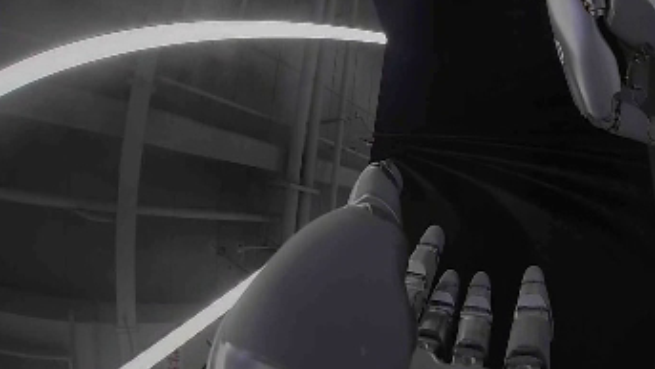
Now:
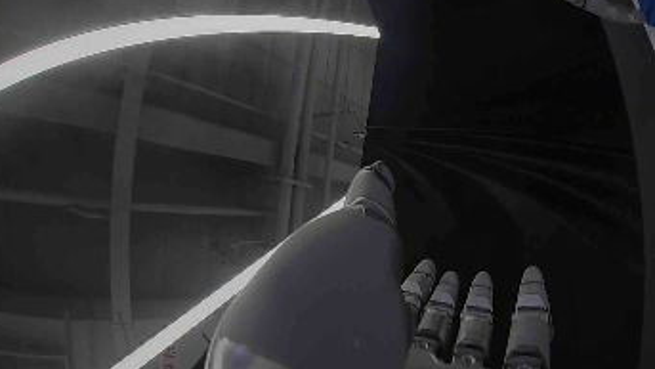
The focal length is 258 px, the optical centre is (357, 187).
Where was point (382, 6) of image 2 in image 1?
[389, 12]
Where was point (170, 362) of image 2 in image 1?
[175, 366]
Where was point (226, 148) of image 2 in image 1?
[232, 153]
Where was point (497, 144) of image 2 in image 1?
[506, 152]
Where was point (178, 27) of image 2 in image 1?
[185, 33]
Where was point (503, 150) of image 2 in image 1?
[512, 158]
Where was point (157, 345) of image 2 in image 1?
[162, 349]
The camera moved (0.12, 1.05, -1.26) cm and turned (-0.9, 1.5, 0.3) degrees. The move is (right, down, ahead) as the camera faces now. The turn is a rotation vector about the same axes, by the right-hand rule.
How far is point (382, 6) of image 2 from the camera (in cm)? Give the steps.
In image 1: (389, 12)
Lens distortion: too large to triangulate
Depth: about 152.5 cm
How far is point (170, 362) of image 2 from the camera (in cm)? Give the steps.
In image 1: (175, 366)
Lens distortion: too large to triangulate
Depth: about 188.7 cm
